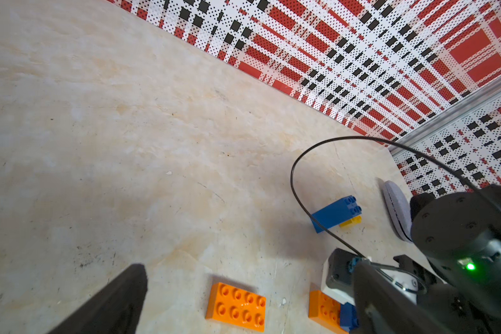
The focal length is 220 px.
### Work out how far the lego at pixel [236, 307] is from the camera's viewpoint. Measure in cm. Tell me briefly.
Its depth is about 23.1 centimetres.

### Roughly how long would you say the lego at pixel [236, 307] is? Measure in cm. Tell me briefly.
Roughly 6.6 centimetres at its longest.

